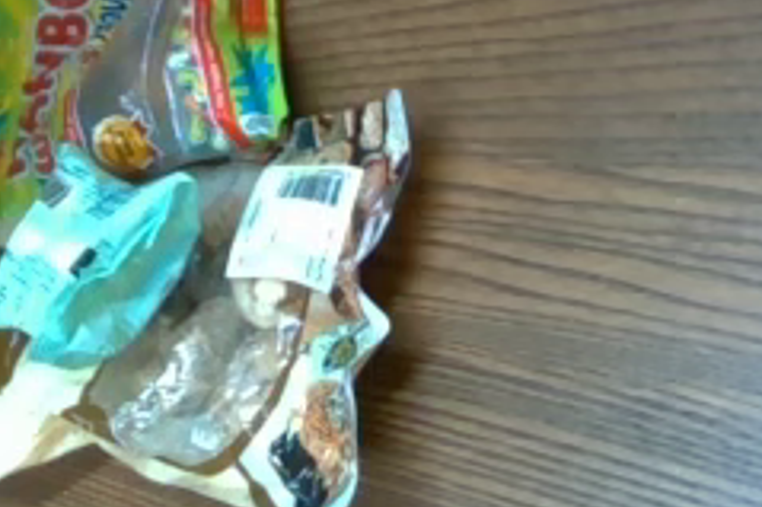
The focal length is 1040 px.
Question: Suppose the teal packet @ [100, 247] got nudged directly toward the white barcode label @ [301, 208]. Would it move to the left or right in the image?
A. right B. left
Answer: A. right

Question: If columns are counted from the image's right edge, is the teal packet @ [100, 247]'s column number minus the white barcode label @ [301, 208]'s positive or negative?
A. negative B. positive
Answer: B. positive

